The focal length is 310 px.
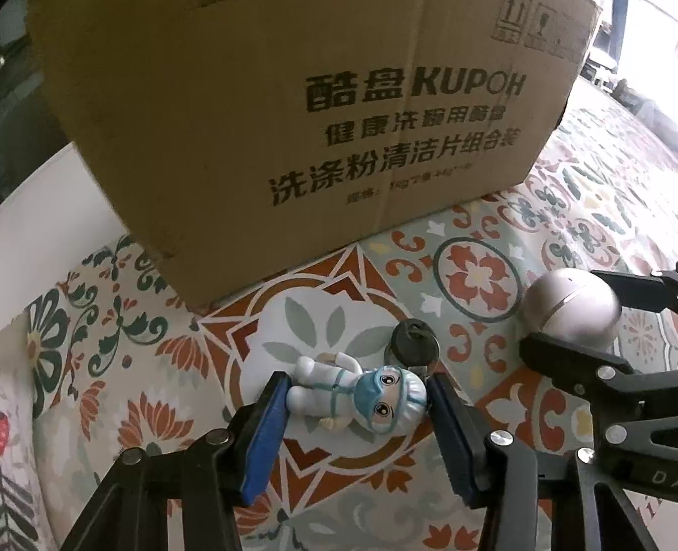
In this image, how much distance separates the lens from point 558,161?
0.225 metres

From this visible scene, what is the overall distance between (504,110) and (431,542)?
0.653 feet

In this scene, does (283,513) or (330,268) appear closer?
(283,513)

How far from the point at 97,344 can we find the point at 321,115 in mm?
164

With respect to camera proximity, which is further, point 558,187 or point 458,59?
point 558,187

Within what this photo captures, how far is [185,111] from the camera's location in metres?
0.067

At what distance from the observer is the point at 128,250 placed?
167 mm

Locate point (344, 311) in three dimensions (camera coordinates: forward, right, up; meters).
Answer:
(0.143, 0.002, -0.017)

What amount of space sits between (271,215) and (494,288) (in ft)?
0.386

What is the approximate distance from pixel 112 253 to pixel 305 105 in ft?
0.551

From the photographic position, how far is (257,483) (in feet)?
0.215

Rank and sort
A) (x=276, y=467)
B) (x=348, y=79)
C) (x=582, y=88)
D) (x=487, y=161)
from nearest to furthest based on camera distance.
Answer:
(x=348, y=79), (x=276, y=467), (x=487, y=161), (x=582, y=88)

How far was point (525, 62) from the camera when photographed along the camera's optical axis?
9.6 centimetres

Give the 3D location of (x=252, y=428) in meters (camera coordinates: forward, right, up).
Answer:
(0.079, -0.026, -0.043)

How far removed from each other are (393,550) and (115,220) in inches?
10.29

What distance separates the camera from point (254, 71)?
0.068 meters

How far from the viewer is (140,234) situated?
0.294ft

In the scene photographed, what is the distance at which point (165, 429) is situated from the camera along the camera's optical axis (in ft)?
0.365

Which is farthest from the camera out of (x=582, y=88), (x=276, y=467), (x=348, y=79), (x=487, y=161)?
(x=582, y=88)

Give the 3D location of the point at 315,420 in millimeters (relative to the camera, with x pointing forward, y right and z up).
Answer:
(116, -10, -59)

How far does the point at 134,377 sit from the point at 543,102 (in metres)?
0.260

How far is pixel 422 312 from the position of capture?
142mm

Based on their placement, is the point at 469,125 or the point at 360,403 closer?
the point at 360,403
